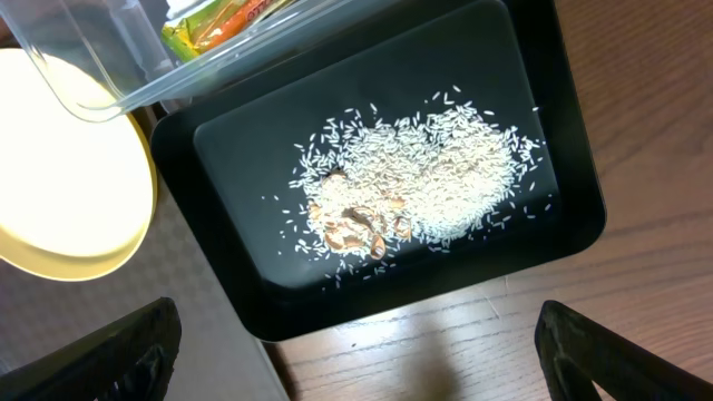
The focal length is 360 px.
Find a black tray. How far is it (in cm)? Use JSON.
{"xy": [481, 45], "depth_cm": 24.4}
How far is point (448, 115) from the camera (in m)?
0.26
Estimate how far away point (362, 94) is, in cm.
26.0
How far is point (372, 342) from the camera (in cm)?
32.2
